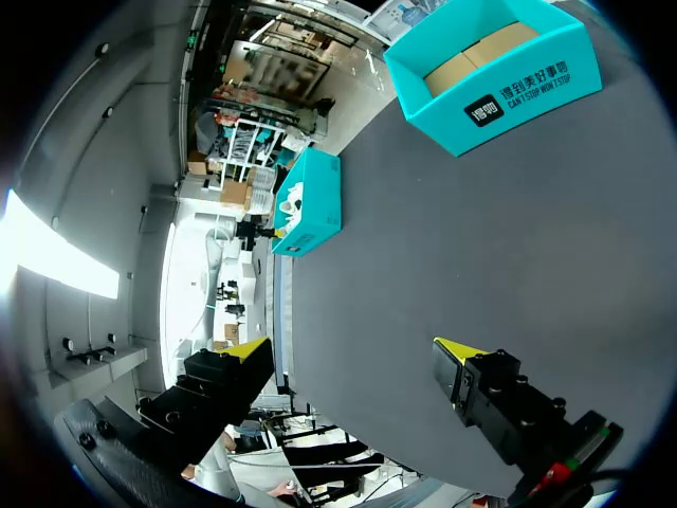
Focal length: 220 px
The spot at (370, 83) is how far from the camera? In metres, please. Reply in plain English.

2.13 meters from the camera.

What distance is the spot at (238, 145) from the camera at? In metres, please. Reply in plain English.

I'd estimate 3.11 meters.

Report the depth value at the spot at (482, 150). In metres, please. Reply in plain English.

About 0.31 meters from the camera.

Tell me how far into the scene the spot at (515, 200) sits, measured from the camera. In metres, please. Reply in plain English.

It's 0.27 meters away.

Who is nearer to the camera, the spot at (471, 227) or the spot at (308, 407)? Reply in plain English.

The spot at (471, 227) is in front.

